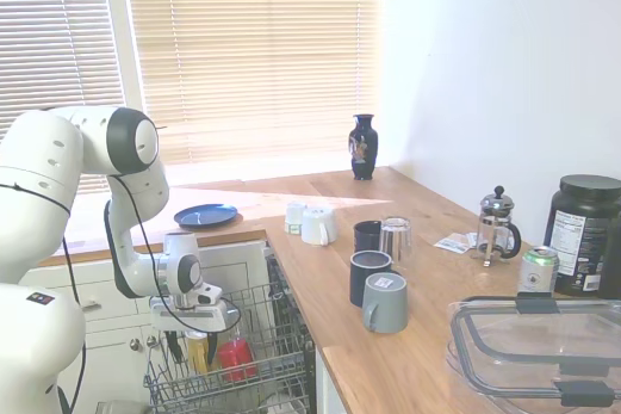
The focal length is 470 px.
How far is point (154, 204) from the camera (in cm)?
88.9
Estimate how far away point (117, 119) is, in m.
0.694
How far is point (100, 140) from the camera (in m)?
0.697
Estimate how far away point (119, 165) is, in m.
0.714
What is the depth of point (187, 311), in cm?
117.0
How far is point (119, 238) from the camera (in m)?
0.962
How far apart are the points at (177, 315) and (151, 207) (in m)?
0.380
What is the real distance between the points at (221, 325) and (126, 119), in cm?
60.5
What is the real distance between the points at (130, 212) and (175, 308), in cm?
35.4
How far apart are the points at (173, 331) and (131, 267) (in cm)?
24.8
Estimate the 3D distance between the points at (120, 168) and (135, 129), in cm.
6.7
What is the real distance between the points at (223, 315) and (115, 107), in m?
0.588
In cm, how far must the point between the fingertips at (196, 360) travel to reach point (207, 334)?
9.5
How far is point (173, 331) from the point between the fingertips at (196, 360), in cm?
10.1
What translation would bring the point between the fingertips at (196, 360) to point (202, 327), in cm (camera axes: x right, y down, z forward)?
2.5, -9.6, -5.2
